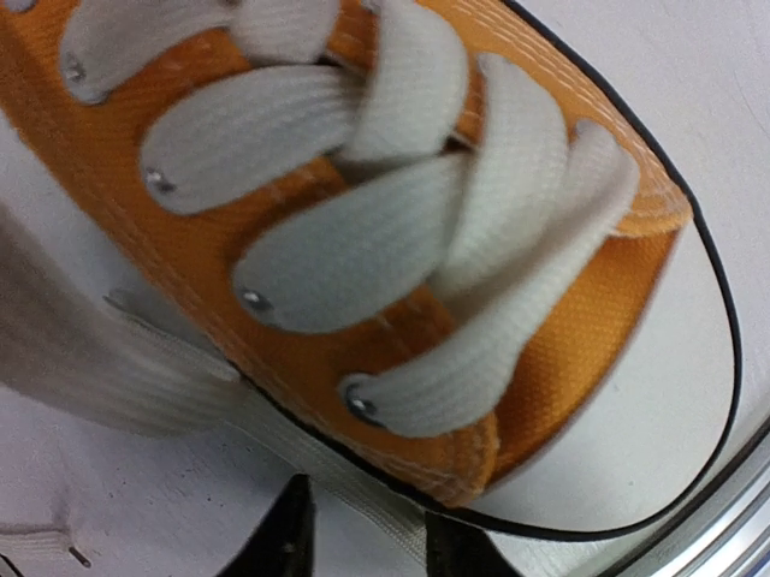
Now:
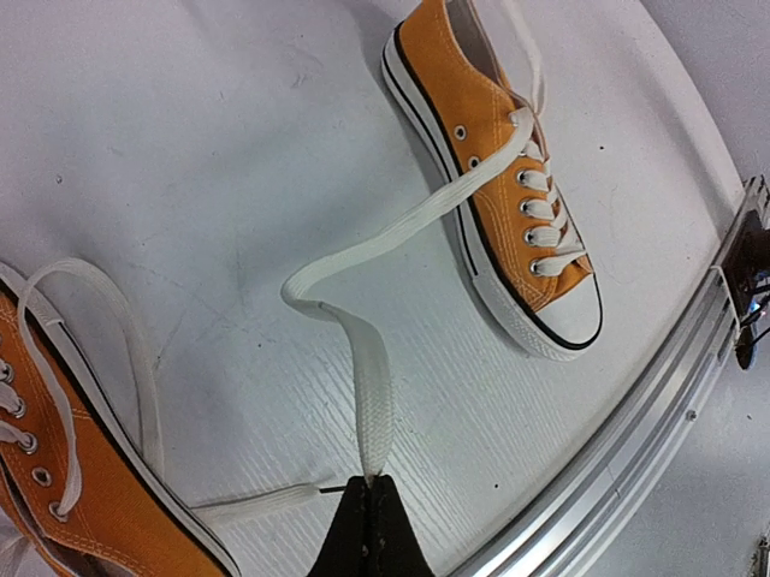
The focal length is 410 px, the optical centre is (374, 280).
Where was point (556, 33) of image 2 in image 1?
out of view
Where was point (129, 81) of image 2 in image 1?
out of view
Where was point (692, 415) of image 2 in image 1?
out of view
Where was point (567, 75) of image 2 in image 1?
out of view
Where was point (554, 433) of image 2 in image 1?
[595, 513]
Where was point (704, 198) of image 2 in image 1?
out of view
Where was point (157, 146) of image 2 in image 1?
out of view
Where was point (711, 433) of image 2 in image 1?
out of view
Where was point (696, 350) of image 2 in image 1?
out of view
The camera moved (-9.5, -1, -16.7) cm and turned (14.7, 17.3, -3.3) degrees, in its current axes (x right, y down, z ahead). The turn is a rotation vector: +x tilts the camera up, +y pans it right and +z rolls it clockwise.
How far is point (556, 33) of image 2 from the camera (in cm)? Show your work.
In image 1: out of view, so can't triangulate
Depth by eye ≈ 33.8 cm
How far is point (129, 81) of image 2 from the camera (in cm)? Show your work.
In image 1: out of view, so can't triangulate
Depth by eye ≈ 20.1 cm
